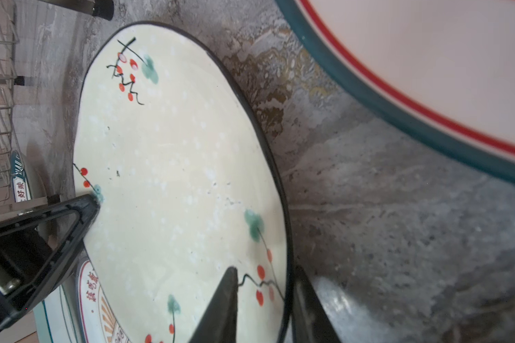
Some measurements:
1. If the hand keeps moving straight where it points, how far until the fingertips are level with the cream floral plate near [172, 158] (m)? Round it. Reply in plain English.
The forward distance from the fingertips along the approach axis to the cream floral plate near [172, 158] is 0.06 m.
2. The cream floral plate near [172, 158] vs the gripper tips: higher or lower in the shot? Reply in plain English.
The cream floral plate near [172, 158] is higher in the shot.
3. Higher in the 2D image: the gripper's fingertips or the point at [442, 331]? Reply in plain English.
In the 2D image, the gripper's fingertips appear higher than the point at [442, 331].
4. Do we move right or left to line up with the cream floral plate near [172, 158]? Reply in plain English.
To grasp the cream floral plate near [172, 158], the jaws have to slide left.
